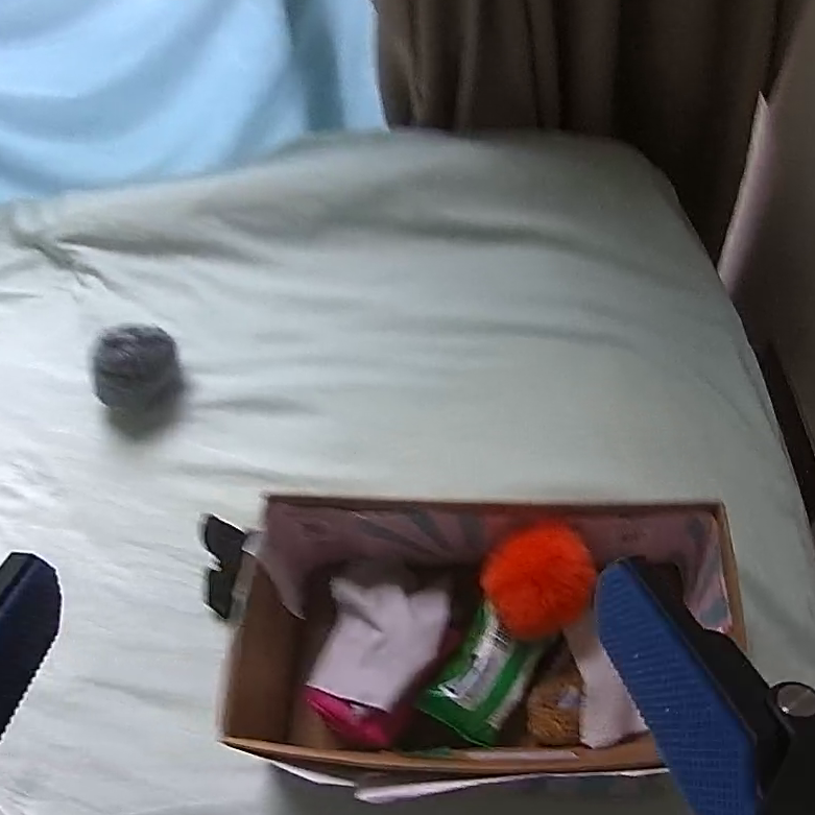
[INFO] the cardboard box z distance from camera: 36.6 cm
[INFO] proximity winner the green wipes pack vs the bed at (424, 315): the green wipes pack
[INFO] nearer item, the light blue cloth vs the orange pompom: the orange pompom
[INFO] the grey rolled sock ball grasp width: 8.3 cm
[INFO] the green wipes pack at (478, 675)–the light blue cloth at (70, 21) distance: 105.8 cm
